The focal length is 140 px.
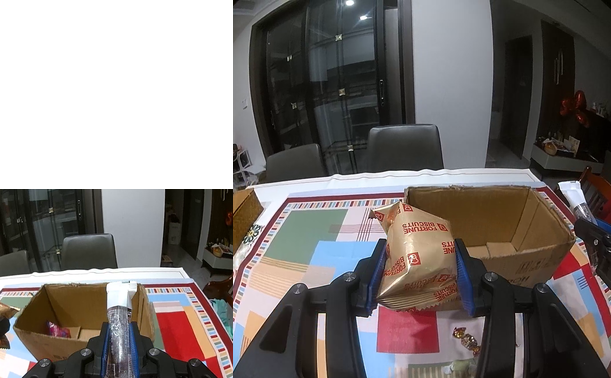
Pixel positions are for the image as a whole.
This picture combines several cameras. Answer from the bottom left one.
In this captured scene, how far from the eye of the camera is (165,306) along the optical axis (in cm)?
42.3

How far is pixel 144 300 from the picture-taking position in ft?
0.840

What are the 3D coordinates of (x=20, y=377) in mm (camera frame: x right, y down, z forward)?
(-240, 228, 216)

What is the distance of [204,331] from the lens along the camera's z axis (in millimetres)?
318

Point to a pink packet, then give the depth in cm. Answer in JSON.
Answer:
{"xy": [57, 331], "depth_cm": 29.5}

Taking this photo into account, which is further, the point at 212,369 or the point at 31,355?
the point at 31,355

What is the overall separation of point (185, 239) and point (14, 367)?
137.19 inches

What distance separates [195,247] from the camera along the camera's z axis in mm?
2428

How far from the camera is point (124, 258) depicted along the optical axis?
1.407 m

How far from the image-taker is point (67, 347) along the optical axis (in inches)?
6.78

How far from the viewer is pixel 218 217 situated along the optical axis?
164.2 centimetres

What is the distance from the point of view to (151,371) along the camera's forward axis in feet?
0.197

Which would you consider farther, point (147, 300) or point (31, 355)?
point (31, 355)

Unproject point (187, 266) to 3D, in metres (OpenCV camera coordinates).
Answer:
(1.282, -0.324, 2.230)

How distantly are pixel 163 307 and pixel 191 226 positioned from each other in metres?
2.869

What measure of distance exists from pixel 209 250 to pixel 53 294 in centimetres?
238.8

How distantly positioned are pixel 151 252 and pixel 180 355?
3.981 ft

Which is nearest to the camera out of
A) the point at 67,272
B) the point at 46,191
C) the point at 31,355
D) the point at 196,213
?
the point at 31,355
